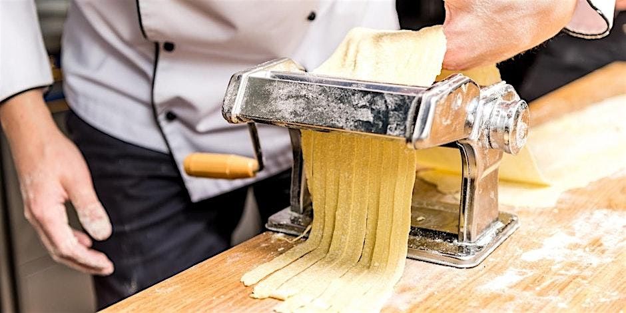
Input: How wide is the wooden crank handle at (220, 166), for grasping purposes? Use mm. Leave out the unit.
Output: 19
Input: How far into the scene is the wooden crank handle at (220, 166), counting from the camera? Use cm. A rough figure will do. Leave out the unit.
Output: 86
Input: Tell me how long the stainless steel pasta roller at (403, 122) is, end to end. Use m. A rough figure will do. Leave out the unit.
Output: 0.23
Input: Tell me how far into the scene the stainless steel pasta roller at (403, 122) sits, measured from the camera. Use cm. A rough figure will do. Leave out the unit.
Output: 73
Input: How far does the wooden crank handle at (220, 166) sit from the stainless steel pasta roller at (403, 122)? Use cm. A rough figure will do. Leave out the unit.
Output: 19
